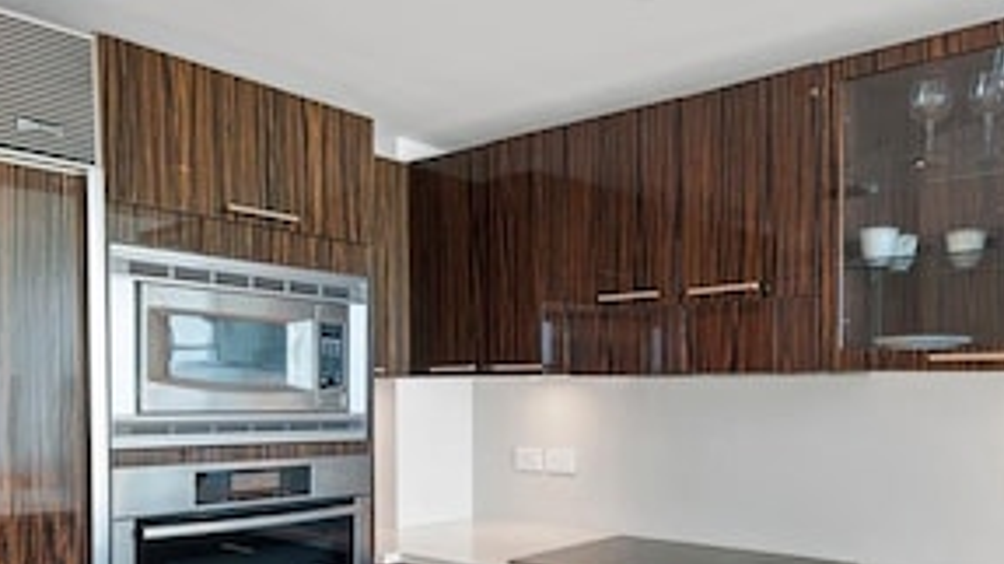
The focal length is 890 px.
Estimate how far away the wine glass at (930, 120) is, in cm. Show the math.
Endpoints: (924, 79), (929, 165)
Real span ≈ 20.1 cm
Span in the image = √((929 - 924)² + (165 - 79)²) = 86 px
Distance = focal length × real span / span in the image = 890 × 20.1 / 86 = 208.0 cm
